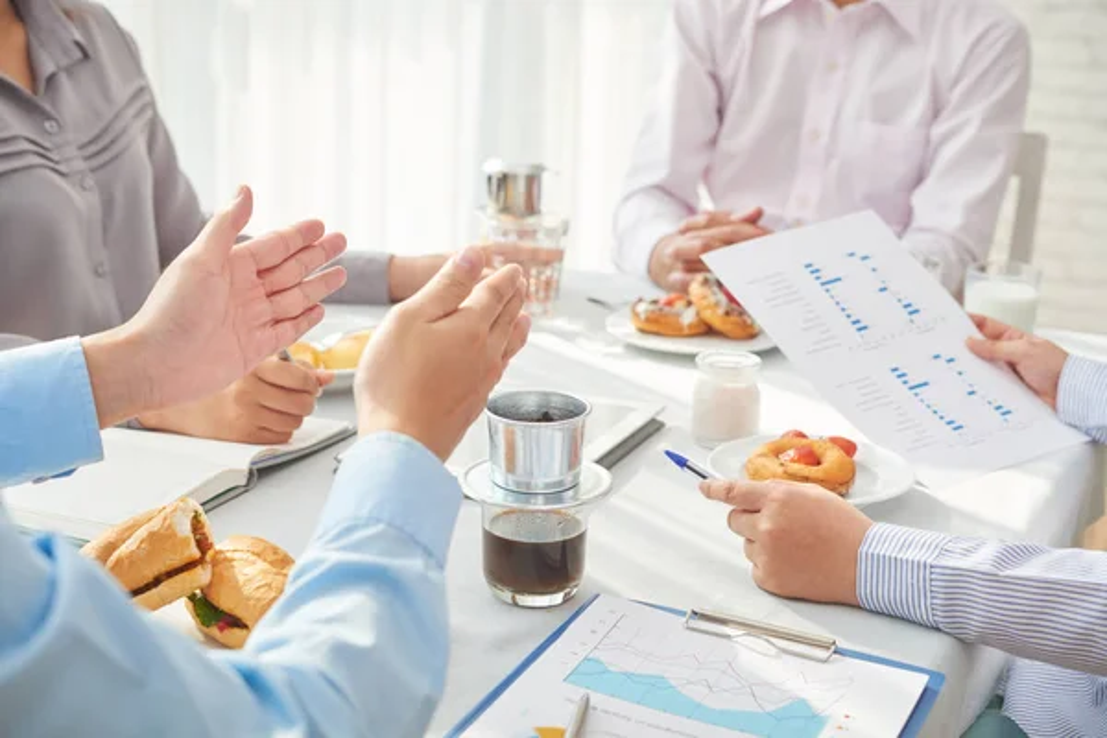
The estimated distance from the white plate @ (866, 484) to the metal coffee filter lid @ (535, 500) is 0.3 m.
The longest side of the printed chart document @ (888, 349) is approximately 0.3 m.
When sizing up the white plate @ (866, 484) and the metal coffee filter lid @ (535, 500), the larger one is the white plate.
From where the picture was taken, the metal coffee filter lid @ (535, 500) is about 1.1 m away.
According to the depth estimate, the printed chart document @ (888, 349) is 1.5 m from the camera.
